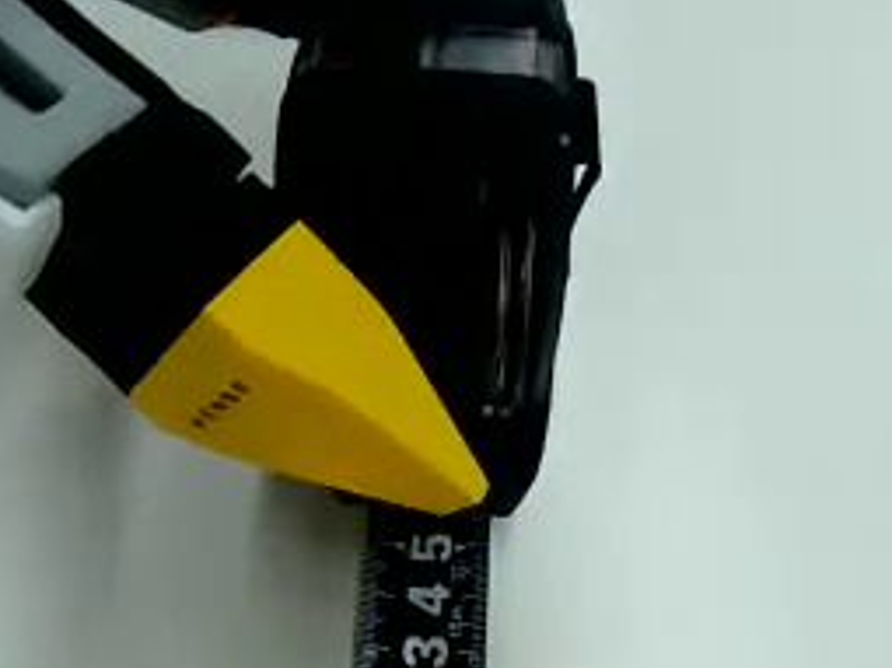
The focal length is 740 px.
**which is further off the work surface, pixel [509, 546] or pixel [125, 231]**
pixel [125, 231]

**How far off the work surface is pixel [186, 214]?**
87 mm

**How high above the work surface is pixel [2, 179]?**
101 mm

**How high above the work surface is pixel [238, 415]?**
68 mm

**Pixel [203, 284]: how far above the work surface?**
84 mm

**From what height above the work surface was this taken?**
144 mm

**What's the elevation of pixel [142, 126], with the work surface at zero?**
94 mm

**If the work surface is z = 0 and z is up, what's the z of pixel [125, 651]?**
0 mm

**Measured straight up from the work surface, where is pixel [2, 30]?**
109 mm

